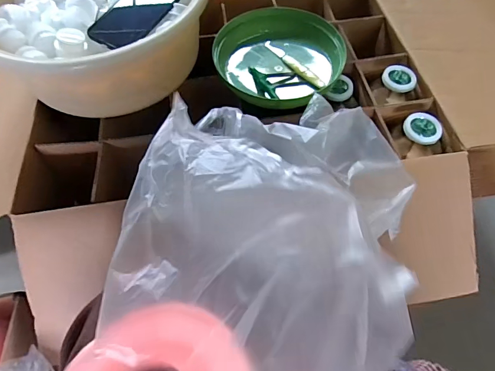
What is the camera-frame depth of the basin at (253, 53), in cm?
68.3
